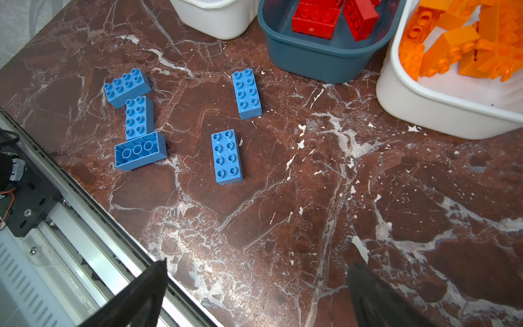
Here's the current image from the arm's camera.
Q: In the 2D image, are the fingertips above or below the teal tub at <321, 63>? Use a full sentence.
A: The fingertips appear below the teal tub at <321, 63> in the 2D image.
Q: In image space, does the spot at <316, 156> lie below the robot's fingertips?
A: No.
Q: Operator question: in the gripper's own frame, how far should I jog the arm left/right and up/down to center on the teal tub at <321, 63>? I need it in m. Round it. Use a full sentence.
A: The alignment correction needed for the teal tub at <321, 63> in the tool frame is 0.09 m right and 0.09 m up.
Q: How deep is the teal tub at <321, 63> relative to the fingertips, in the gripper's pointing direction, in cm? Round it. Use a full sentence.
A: Projected onto the approach axis, the distance from the fingertips to the teal tub at <321, 63> comes to 20 cm.
